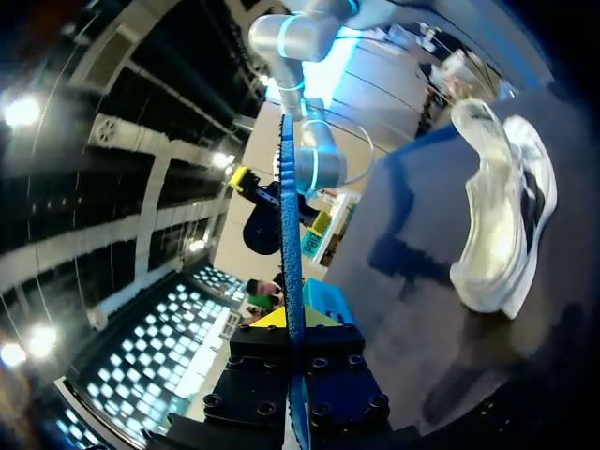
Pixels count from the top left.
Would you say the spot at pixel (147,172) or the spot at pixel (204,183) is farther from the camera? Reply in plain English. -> The spot at pixel (204,183) is deeper.
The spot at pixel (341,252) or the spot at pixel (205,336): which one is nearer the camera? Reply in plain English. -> The spot at pixel (341,252), by the look of it.
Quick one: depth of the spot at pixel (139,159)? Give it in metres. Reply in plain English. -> I'd estimate 3.36 m.
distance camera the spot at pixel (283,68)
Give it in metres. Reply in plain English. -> Approximately 0.37 m.
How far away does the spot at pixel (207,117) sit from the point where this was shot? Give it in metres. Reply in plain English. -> 4.58 m, roughly.
